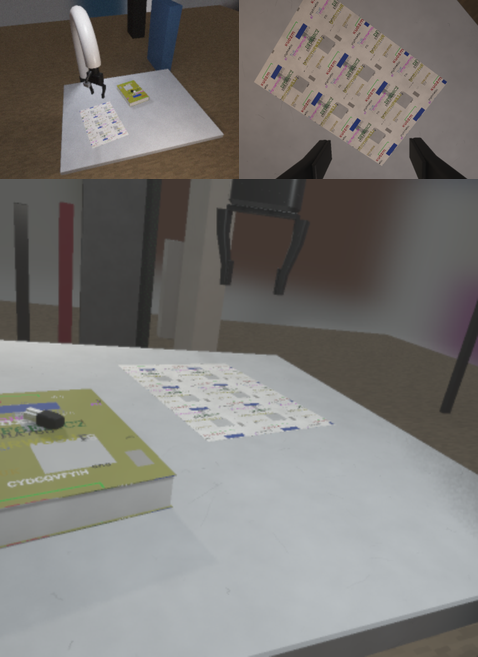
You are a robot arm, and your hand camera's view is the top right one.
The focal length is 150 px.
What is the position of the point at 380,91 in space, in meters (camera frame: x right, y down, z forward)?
(0.042, 0.004, 0.273)

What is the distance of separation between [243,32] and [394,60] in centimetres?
27.8

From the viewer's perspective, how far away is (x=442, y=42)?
25.1 cm

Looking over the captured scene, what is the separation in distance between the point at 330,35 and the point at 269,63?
0.13 metres

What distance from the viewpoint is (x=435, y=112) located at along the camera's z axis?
10.58 inches

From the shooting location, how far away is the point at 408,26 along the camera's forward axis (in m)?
0.25

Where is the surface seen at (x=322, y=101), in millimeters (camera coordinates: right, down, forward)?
(-68, 23, 286)

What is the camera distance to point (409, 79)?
0.869 feet

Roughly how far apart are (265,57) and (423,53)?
0.29 metres

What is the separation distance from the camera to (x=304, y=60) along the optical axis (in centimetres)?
27.9

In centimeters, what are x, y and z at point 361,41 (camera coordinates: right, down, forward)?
(0.5, -8.6, 26.4)

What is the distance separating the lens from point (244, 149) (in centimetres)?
31.6

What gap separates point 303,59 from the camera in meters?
0.28

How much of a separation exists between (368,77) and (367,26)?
9.0cm

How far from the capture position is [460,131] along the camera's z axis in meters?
0.27

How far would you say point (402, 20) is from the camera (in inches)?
9.94

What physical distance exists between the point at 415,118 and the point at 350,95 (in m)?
0.13

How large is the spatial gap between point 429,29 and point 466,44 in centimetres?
7.4
